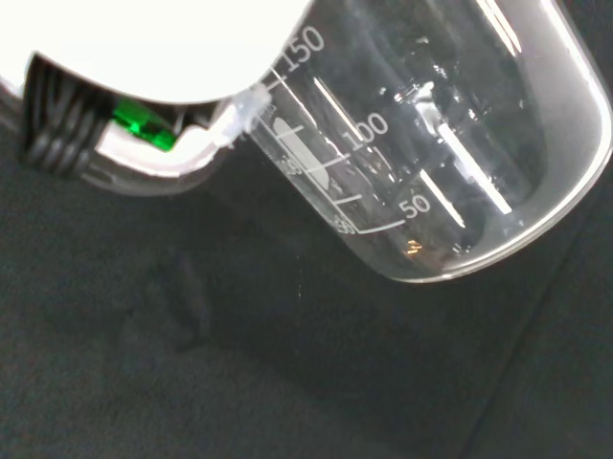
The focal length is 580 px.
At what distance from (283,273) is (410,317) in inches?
3.50

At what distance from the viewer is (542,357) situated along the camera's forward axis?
0.402 meters

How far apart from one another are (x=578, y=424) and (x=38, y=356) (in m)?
0.365

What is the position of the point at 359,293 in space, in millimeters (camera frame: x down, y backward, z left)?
(36, -332, -29)

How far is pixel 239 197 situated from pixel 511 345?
0.215 metres

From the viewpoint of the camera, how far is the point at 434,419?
0.367 meters

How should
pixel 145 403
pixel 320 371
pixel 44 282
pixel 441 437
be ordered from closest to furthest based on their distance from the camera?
1. pixel 44 282
2. pixel 145 403
3. pixel 320 371
4. pixel 441 437

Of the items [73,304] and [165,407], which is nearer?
[73,304]

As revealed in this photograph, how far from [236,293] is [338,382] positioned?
0.084 meters

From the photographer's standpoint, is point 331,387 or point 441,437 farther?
point 441,437

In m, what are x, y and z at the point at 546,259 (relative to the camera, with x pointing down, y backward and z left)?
(0.019, -0.391, -0.157)

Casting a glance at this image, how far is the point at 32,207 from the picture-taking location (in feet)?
0.831

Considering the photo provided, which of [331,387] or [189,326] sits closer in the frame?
[189,326]

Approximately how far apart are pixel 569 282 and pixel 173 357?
0.891ft

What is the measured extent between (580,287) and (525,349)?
2.42 inches

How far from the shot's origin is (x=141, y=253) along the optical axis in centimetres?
27.6

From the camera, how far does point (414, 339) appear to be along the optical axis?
353 mm

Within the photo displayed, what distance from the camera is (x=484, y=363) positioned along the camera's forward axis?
1.247 feet

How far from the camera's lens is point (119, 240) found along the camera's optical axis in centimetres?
27.1

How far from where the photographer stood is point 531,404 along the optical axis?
404mm

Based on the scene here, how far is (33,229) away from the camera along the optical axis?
25.5 cm

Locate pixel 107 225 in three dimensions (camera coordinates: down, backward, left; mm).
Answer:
(-2, -268, 92)

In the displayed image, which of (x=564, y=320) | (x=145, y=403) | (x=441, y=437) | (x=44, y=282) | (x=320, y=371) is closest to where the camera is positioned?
(x=44, y=282)
